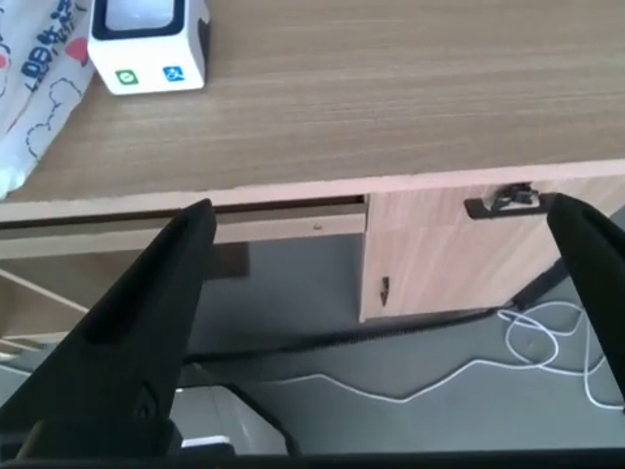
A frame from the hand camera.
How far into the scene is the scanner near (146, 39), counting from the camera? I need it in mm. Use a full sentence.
The camera is separated from the scanner near (146, 39) by 395 mm.

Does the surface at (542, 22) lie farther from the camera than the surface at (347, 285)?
no

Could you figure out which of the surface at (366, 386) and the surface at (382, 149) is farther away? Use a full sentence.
Of the surface at (366, 386) and the surface at (382, 149), the one sitting further away is the surface at (366, 386).

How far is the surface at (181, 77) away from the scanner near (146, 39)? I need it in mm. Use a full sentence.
distance from the surface at (181, 77) to the scanner near (146, 39) is roughly 44 mm

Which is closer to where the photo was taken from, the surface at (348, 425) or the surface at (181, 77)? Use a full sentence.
Of the surface at (348, 425) and the surface at (181, 77), nearest the camera position is the surface at (181, 77).

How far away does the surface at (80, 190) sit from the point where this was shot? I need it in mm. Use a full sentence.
The surface at (80, 190) appears at a camera distance of 395 mm.

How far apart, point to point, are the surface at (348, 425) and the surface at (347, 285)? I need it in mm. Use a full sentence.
The segment joining the surface at (348, 425) and the surface at (347, 285) has a length of 330 mm.

